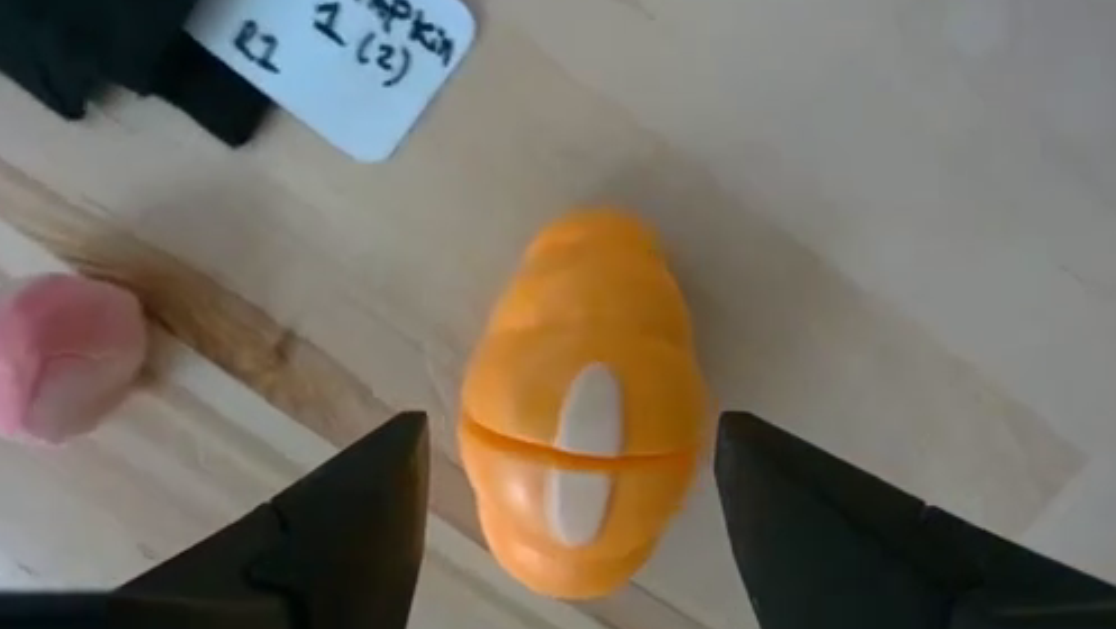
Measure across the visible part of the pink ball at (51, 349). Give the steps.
Physical size ≈ 3.0 cm
Edge pixels: (51, 275), (51, 443)
Size in the image = 443 − 275 = 168 px
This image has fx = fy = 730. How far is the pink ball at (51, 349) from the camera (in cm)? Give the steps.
Depth = focal length × physical size / size in the image = 730 × 3.0 / 168 = 13.0 cm
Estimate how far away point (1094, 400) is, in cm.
15.2
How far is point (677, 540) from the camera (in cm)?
15.9
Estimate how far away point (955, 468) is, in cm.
15.5
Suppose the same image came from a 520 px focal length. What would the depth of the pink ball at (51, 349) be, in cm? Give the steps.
Depth = focal length × physical size / size in the image = 520 × 3.0 / 168 = 9.3 cm
